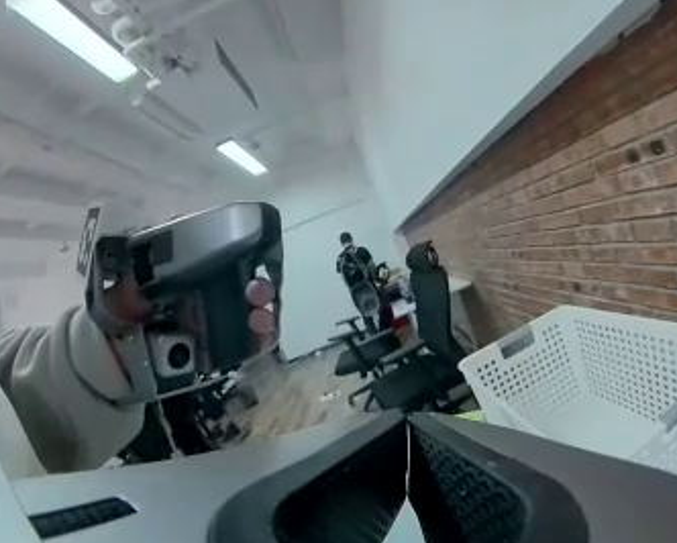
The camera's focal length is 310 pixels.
Roughly how far is the point at (x=241, y=37) from the point at (x=164, y=290) in the actual scene?
=> 256.4 cm
The point at (x=337, y=523) is how far from the point at (x=659, y=323)?
=> 46.9 cm
Please report the distance between the lens and the point at (x=249, y=1).
=> 166.7 cm
The point at (x=337, y=523) is how far from the camera?
=> 7.4 cm
How far into the scene is the point at (x=663, y=335), counting from the camera?
=> 26.5 cm
closer to camera: the point at (x=241, y=37) or the point at (x=164, y=290)?
=> The point at (x=164, y=290)
Find the distance between the point at (x=659, y=323) and the camera.
=> 27.1 cm
Work out how far the point at (x=239, y=105) is from the camera's viewpoint.
=> 241.9 cm
